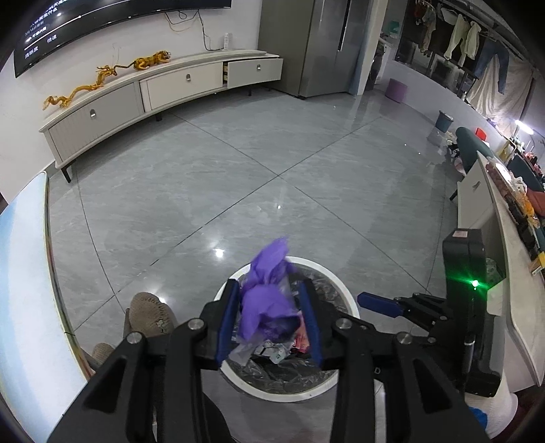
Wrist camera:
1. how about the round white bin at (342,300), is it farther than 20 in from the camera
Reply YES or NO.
NO
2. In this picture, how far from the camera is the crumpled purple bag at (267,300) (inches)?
In camera coordinates, the crumpled purple bag at (267,300) has a depth of 3.9 in.
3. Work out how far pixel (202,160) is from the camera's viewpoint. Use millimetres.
From where the picture was taken, pixel (202,160) is about 919 mm away.
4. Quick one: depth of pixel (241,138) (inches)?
From where the picture was taken, pixel (241,138) is about 41.7 in away.
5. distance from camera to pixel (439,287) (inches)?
The distance between the lens and pixel (439,287) is 25.2 in.
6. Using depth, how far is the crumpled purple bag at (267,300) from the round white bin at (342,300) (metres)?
The estimated distance from the round white bin at (342,300) to the crumpled purple bag at (267,300) is 0.281 m.
